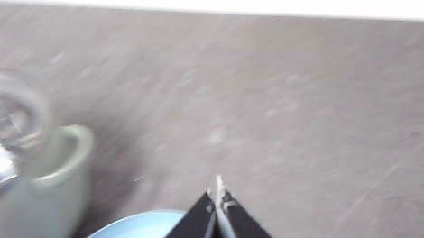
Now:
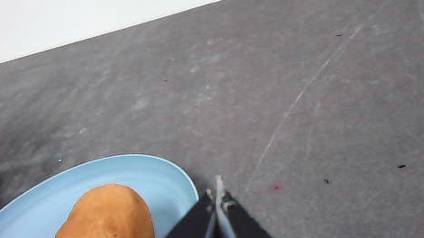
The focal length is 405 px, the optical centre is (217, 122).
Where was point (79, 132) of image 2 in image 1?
[158, 149]
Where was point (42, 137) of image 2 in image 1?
[125, 138]
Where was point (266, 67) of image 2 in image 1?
[338, 144]
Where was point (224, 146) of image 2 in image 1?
[281, 231]
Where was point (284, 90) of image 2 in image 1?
[348, 186]
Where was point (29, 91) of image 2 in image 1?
[115, 65]
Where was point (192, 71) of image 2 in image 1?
[269, 114]
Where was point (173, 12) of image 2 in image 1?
[263, 10]
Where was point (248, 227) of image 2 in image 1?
on the gripper
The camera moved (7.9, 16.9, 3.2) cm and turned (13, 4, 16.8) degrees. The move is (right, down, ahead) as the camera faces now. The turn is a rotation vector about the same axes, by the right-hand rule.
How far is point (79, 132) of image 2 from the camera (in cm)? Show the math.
Match in image 1: (158, 149)
Lens distortion: small
Without the rotation = (158, 149) rotated by (-13, -4, -16.8) degrees = (151, 266)
Shift in y = 266 - 132 = 134 px
Pixels from centre = 266 - 122 = 144 px
Depth = (focal length * move down - pixels from centre * move ahead) / shift = (405 * 16.9 - 144 * 3.2) / 134 = (6844.5 - 460.8) / 134 = 6383.7 / 134 = 47.6 cm
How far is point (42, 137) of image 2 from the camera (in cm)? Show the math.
Match in image 1: (125, 138)
Lens distortion: small
Without the rotation = (125, 138) rotated by (-13, -4, -16.8) degrees = (113, 265)
Shift in y = 265 - 137 = 128 px
Pixels from centre = 265 - 122 = 143 px
Depth = (focal length * move down - pixels from centre * move ahead) / shift = (405 * 16.9 - 143 * 3.2) / 128 = (6844.5 - 457.6) / 128 = 6386.9 / 128 = 49.9 cm
